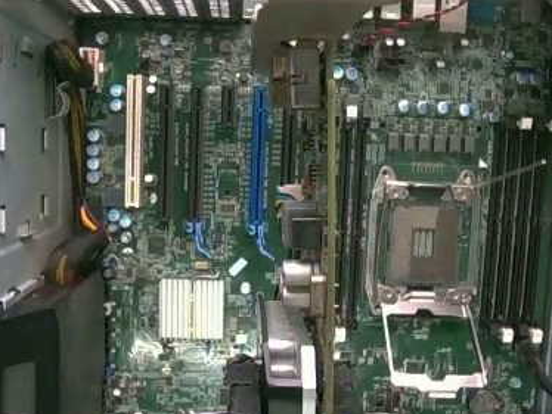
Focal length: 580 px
More than 80 cm between the camera and the point at (532, 111)?
No.

How far apart are the point at (399, 290) and the point at (168, 383) in real space, point to point (centimetres)? Leave out the unit.
17.2

Would you say the point at (399, 290) lies more than 19 cm from where the camera is?
Yes.

